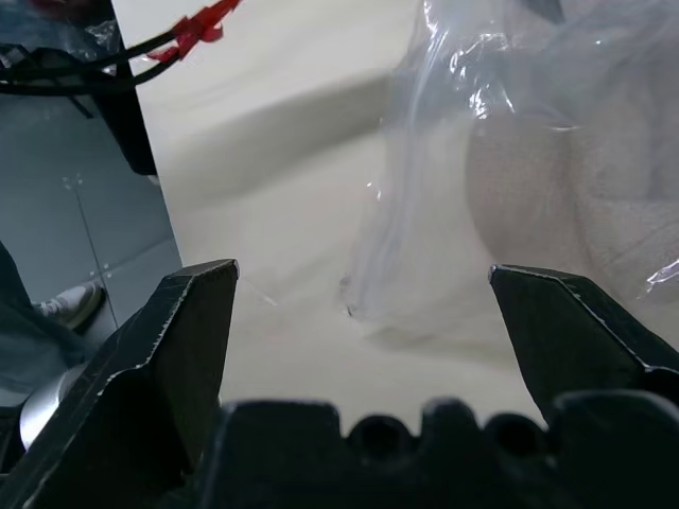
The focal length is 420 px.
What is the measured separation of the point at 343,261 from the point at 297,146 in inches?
4.11

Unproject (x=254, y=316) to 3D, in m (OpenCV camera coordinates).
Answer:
(-0.044, 0.034, 0.223)

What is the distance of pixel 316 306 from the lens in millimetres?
221

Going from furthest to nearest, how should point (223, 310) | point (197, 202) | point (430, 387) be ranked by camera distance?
point (197, 202) > point (430, 387) > point (223, 310)

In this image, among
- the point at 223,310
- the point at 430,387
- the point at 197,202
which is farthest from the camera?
the point at 197,202

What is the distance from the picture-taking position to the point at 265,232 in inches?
10.00

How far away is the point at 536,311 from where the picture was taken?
0.082m

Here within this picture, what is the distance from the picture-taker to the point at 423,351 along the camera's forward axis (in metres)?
0.198

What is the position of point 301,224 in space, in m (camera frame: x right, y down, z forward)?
(-0.021, -0.018, 0.254)

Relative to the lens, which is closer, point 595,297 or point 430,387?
point 595,297

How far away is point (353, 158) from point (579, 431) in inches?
9.68

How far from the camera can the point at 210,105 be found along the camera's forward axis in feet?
1.112

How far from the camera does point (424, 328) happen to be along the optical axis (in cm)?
20.5

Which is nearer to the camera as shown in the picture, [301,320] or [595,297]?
[595,297]

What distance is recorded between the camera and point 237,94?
1.126ft

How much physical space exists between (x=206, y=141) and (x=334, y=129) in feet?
0.322

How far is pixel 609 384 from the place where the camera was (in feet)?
0.207

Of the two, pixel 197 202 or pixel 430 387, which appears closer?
pixel 430 387

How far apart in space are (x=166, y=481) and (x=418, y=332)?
0.511ft

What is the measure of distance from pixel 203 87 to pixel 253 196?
149 mm

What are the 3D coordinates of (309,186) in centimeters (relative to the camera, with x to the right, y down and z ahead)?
(-1.8, -4.4, 27.1)

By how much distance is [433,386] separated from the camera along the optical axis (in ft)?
0.616

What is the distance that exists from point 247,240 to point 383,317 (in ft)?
0.318
